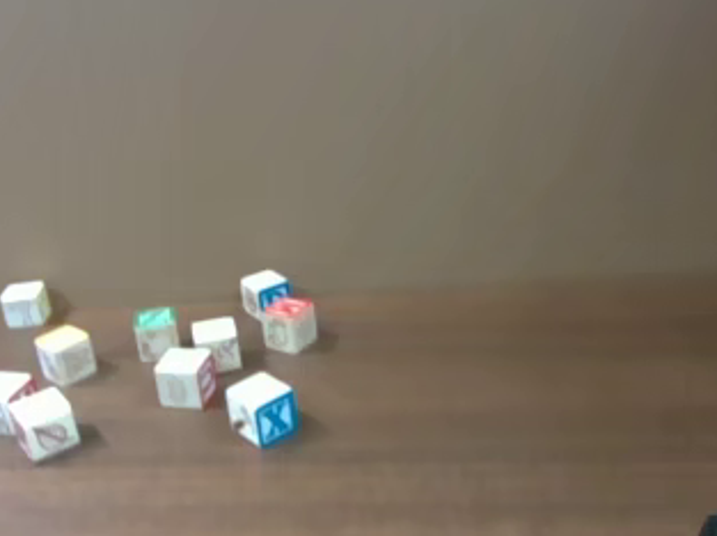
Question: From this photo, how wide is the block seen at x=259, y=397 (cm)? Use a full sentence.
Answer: From the image, the width of the block seen at x=259, y=397 is estimated at 4.2 centimetres.

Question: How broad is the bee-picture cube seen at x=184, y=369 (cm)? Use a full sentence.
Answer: A gripper closing on the bee-picture cube seen at x=184, y=369 needs an opening of about 3.8 centimetres.

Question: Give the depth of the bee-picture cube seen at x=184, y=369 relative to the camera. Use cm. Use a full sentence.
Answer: The bee-picture cube seen at x=184, y=369 sits 49.4 centimetres from the camera.

